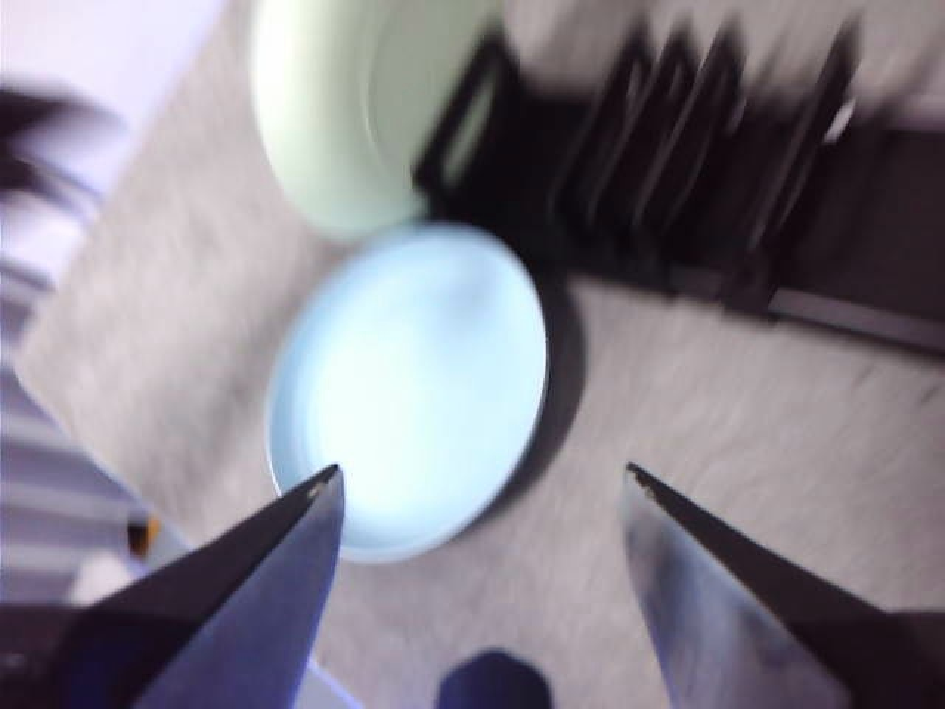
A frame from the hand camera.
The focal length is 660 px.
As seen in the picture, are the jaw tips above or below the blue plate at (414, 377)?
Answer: below
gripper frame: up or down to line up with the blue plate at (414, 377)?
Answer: down
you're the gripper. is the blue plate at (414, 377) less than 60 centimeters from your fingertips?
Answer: yep
